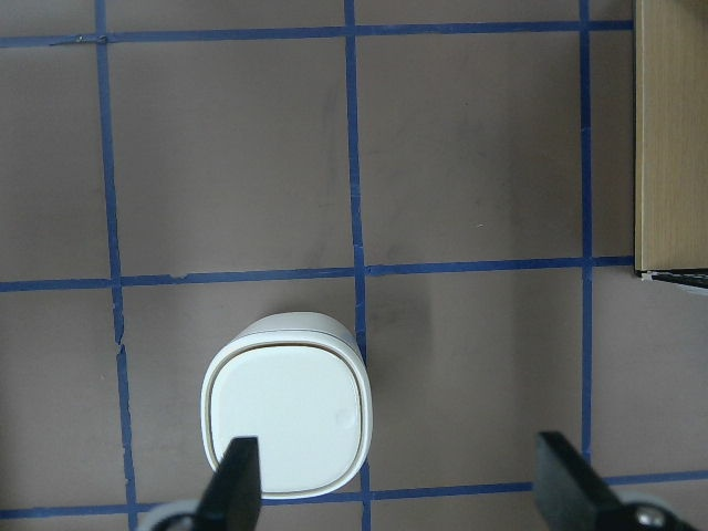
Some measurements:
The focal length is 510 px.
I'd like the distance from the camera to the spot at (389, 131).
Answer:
505 mm
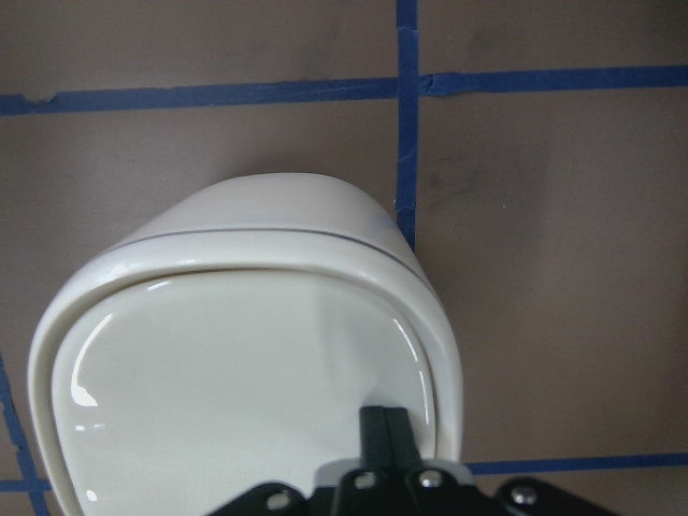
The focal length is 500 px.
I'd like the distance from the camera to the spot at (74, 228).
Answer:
263 mm
